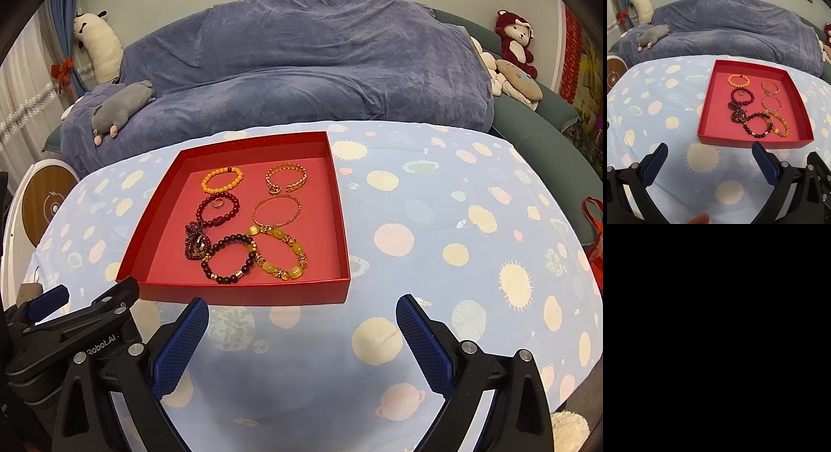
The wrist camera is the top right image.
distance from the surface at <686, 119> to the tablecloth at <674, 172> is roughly 12.1 centimeters
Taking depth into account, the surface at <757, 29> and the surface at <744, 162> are 123.3 centimeters apart.
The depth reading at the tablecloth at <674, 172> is 16.4 centimeters.
